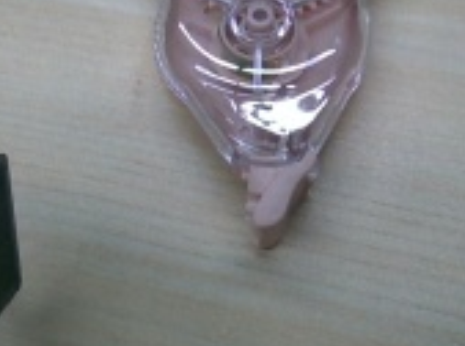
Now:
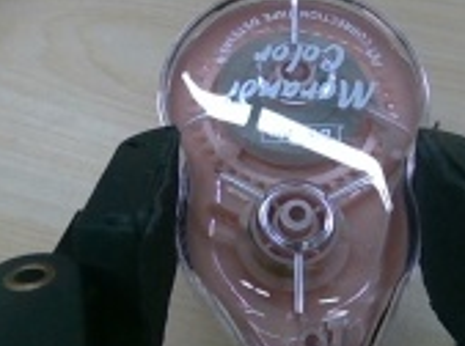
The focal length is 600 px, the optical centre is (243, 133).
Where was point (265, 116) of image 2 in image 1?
moved
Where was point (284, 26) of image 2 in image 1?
moved
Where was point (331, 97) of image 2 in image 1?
moved
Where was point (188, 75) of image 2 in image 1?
moved
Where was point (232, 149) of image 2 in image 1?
moved
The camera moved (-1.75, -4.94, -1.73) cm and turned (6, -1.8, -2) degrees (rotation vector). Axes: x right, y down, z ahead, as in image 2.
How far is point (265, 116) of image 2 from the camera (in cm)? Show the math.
Match in image 1: it moved, so can't triangulate
Estimated depth ~ 9.8 cm
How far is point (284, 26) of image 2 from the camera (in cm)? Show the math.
Match in image 1: it moved, so can't triangulate
Estimated depth ~ 10.5 cm
